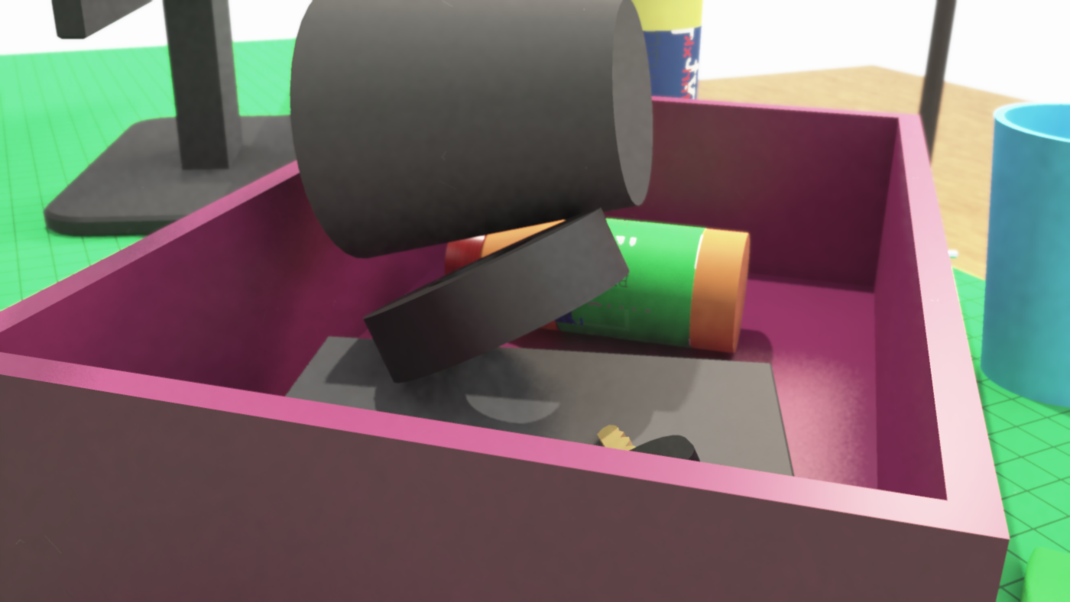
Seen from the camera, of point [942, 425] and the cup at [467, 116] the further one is the cup at [467, 116].
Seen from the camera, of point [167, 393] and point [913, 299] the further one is point [913, 299].
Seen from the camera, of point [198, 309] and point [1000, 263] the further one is point [1000, 263].
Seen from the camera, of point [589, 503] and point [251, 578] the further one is point [251, 578].
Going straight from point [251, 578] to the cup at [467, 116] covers 13.7 cm.
